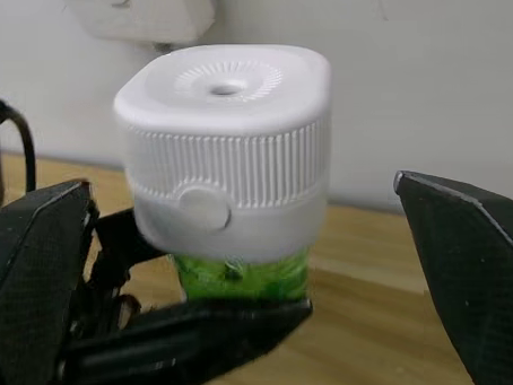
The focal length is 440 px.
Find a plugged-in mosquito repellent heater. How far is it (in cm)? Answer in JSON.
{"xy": [225, 123], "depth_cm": 9.4}
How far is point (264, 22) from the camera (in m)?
0.25
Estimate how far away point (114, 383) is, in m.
0.12
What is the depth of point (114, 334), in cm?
12.5
